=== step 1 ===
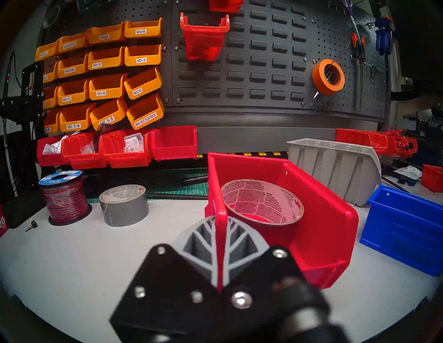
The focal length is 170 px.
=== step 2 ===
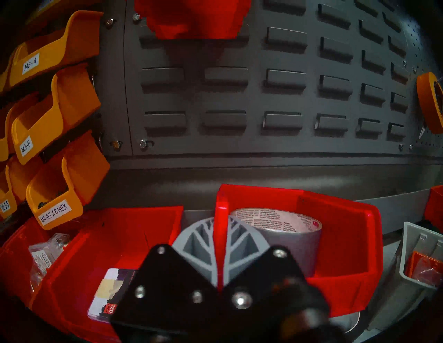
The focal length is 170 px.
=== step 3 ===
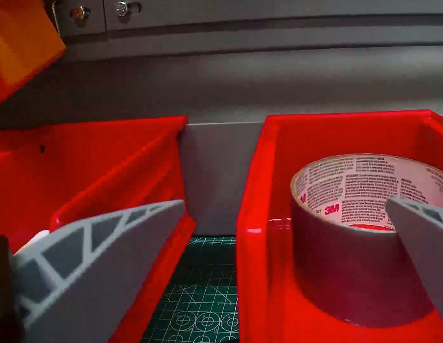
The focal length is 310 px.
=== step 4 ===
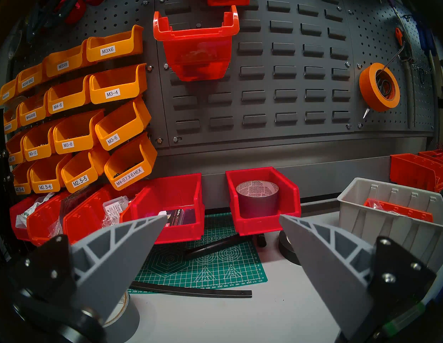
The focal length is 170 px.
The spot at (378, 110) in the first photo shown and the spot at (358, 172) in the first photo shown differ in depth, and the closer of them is the spot at (358, 172) in the first photo shown.
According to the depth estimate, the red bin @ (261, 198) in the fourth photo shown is 29 cm from the camera.
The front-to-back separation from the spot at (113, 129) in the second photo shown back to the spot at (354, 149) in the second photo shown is 3 cm.
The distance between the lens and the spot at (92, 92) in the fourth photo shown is 26 cm.
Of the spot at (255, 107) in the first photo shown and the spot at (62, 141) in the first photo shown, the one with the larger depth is the spot at (255, 107) in the first photo shown.
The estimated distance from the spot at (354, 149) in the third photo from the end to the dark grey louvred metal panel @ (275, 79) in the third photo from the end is 16 cm.
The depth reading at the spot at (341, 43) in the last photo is 34 cm.
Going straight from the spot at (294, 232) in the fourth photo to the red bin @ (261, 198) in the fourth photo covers 20 cm.
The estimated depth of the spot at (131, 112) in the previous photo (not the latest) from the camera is 26 cm.
